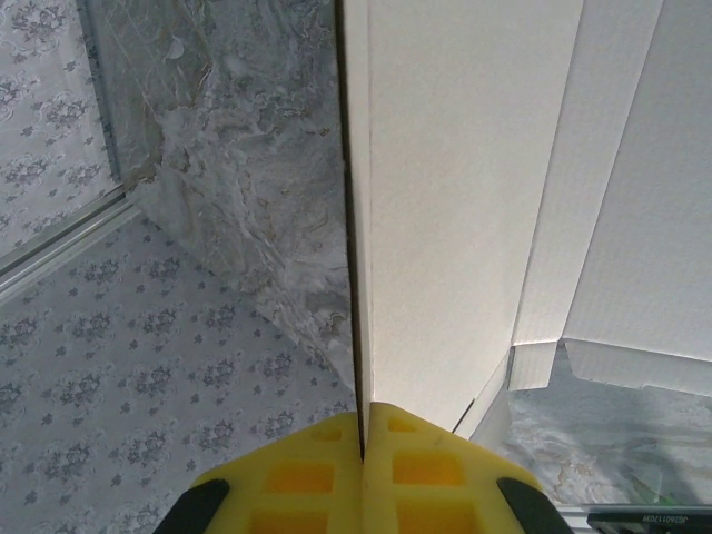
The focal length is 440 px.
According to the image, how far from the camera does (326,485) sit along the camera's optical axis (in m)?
0.07

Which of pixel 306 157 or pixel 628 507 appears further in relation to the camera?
pixel 628 507

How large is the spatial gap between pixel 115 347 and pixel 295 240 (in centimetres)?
33.6

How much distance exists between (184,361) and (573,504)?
1.741ft

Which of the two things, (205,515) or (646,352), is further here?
(646,352)

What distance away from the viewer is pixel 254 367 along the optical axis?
65.1 centimetres

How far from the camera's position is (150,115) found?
0.46 meters

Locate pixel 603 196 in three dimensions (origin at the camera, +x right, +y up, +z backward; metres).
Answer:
(0.113, 0.033, -0.198)

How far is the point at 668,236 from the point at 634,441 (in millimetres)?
251

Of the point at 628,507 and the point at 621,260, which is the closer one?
the point at 621,260

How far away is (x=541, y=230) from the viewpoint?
8.16 inches

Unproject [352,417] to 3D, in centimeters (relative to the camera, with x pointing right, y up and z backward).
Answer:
(-0.1, -3.0, -8.6)

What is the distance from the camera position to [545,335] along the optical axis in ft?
0.78

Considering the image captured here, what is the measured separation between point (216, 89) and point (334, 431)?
1.212 feet

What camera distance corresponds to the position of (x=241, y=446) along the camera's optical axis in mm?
594

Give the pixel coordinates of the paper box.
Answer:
(467, 200)

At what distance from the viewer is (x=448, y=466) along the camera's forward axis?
7.0 centimetres

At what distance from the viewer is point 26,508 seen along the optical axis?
494mm
